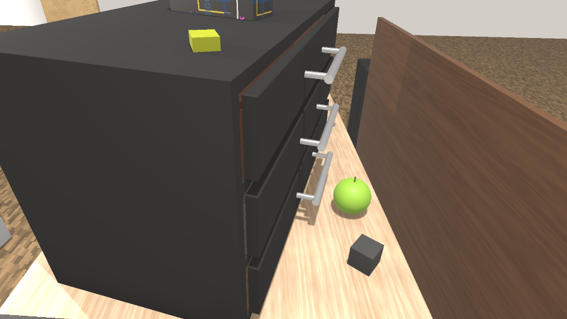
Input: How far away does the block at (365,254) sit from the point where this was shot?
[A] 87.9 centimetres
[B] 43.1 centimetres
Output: B
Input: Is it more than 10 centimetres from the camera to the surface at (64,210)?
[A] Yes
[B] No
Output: A
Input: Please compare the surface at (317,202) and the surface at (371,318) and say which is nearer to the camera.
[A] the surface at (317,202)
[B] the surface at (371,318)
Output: B
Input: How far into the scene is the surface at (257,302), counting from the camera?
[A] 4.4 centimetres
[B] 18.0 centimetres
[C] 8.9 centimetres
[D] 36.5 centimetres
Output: D
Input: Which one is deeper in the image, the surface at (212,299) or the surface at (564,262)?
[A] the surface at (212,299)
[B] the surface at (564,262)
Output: B
